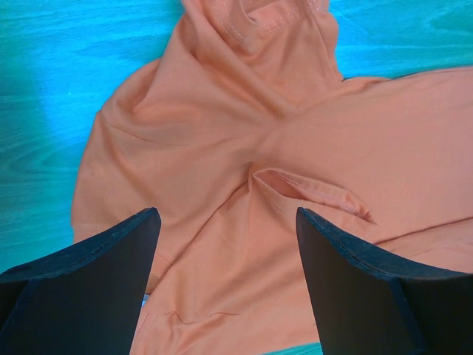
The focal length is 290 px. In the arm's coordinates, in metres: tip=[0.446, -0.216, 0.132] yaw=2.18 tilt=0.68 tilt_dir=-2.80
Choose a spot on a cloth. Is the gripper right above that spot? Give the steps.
Cloth: at (244, 129)
Going straight down, the gripper lands at: (205, 171)
Error right in the picture ≈ 0.035 m
Error up in the picture ≈ 0.036 m
Picture right, in the arm's axes = (cos(yaw), sin(yaw)) = (cos(2.18), sin(2.18)) = (-0.572, 0.820)
Picture up, in the arm's axes = (-sin(yaw), cos(yaw)) = (-0.820, -0.572)
Move = error right × picture right + error up × picture up = 0.035 × (-0.572, 0.820) + 0.036 × (-0.820, -0.572) = (-0.050, 0.008) m
Goal = tip + move = (0.446, -0.216) + (-0.050, 0.008) = (0.396, -0.208) m
Length of the move = √((-0.050)² + 0.008²) = 0.051 m
Lined up (within 0.02 m)? 0.051 ≥ 0.02, so no
